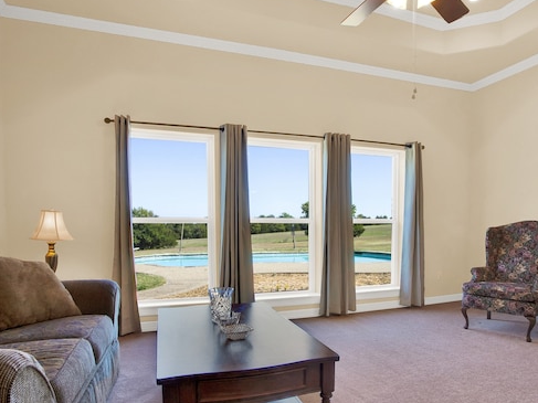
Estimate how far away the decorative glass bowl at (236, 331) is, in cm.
207.2
